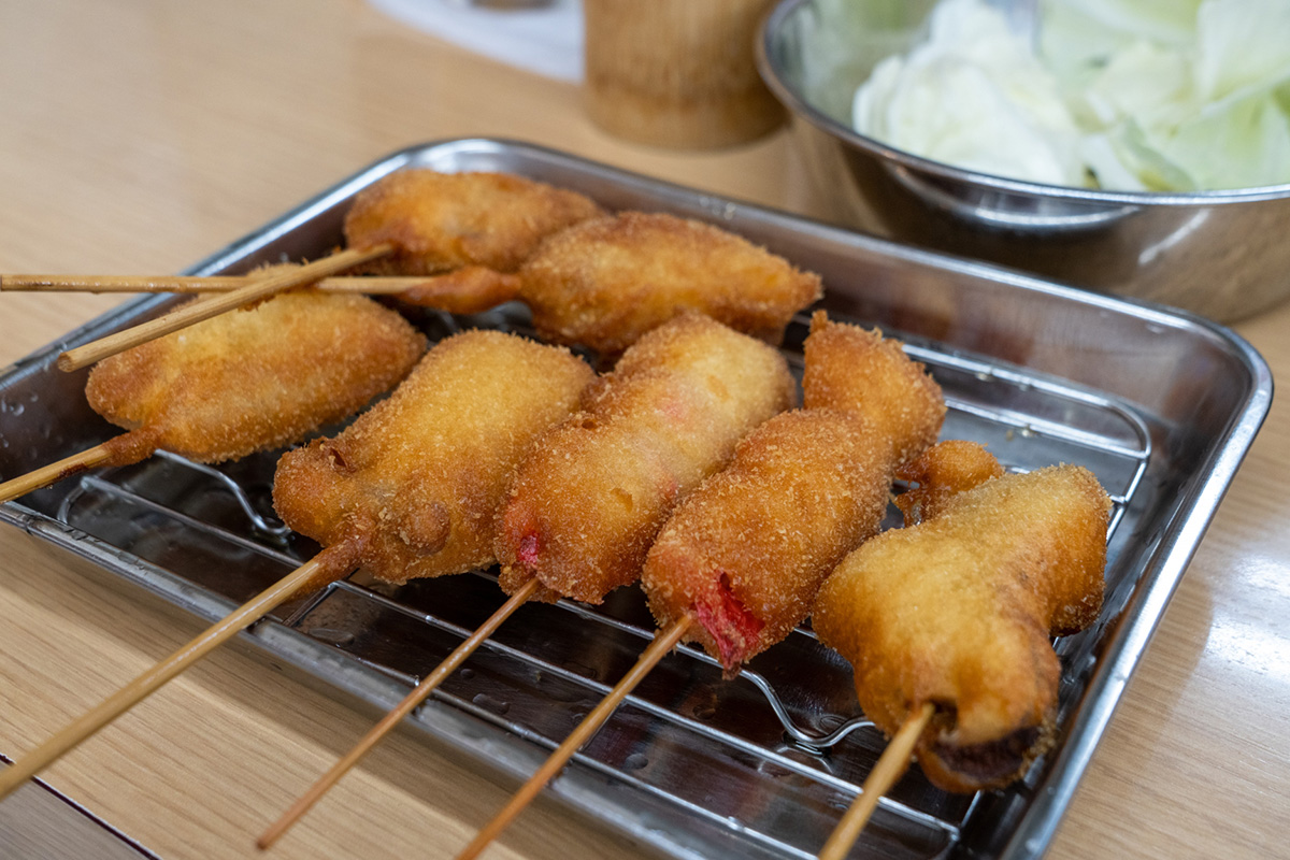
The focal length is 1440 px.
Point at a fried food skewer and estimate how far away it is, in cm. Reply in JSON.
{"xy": [399, 240], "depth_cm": 28.3}
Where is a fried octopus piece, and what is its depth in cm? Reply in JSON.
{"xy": [636, 282], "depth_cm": 27.5}
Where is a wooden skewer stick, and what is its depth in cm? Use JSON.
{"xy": [215, 307], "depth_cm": 24.1}
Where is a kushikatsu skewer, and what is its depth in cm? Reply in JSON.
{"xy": [542, 259], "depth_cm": 28.1}
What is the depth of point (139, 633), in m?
0.23
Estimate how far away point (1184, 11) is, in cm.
33.3
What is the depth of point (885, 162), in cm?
28.3
